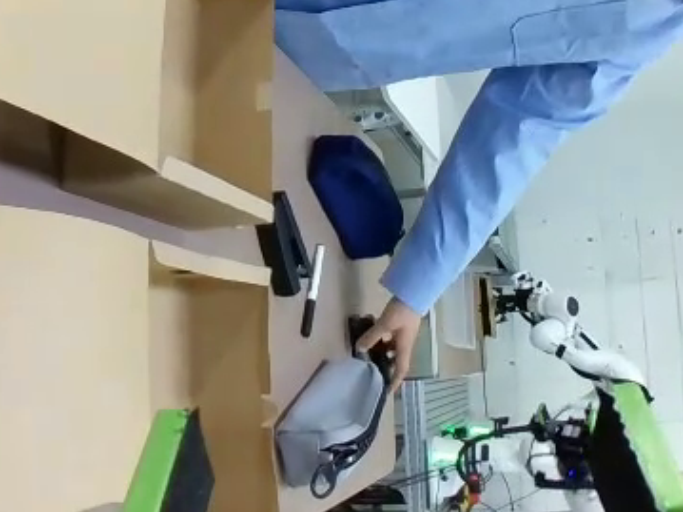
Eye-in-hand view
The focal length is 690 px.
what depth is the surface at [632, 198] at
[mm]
3747
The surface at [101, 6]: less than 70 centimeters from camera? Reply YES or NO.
YES
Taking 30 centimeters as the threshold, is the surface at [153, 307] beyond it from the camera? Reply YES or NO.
YES
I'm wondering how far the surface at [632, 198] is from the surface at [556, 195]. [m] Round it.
0.45
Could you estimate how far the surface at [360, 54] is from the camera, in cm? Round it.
89
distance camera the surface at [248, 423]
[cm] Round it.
59
